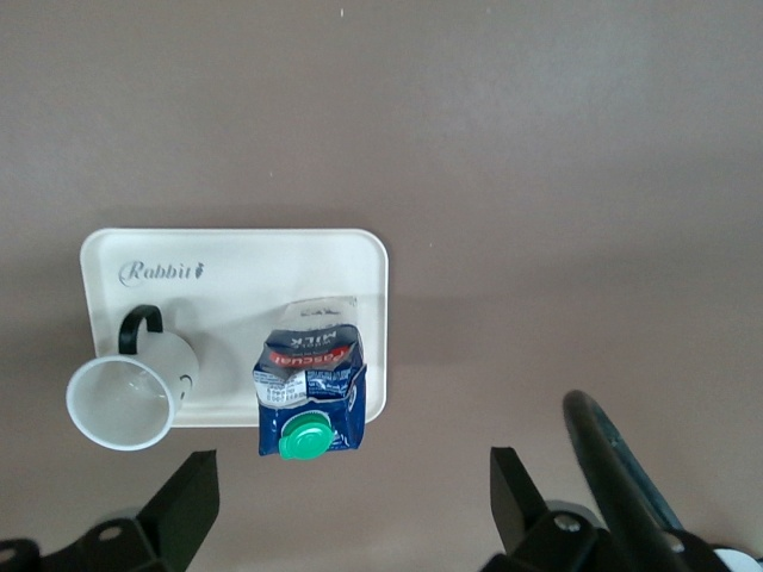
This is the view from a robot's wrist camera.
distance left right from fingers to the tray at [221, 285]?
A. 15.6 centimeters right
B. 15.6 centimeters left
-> B
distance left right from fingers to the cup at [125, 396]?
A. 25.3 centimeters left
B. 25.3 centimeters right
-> A
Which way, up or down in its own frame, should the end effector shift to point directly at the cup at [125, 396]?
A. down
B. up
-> A
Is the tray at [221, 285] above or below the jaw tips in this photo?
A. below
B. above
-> B
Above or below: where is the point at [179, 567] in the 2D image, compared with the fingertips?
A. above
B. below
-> B
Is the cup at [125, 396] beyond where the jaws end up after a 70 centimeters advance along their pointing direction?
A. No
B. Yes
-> A
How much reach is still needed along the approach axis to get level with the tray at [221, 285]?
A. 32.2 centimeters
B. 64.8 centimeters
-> A
